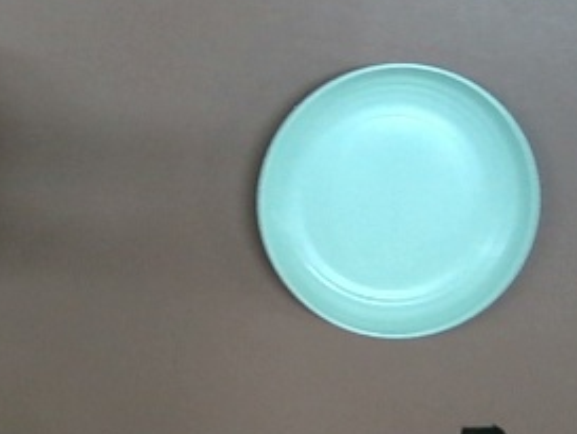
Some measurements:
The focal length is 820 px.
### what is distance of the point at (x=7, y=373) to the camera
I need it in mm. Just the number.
633

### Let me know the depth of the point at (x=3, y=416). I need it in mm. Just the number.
640

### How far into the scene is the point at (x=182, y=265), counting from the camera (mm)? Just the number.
615

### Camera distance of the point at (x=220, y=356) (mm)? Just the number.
630

